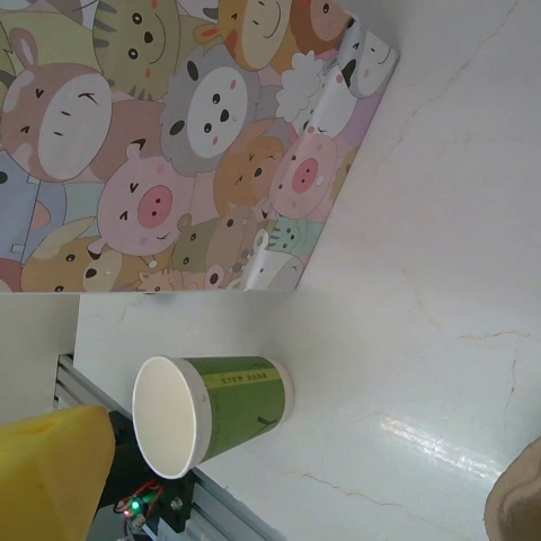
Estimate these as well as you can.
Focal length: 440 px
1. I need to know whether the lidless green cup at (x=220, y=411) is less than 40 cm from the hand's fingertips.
yes
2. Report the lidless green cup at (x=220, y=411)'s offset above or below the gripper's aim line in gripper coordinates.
16.0 cm down
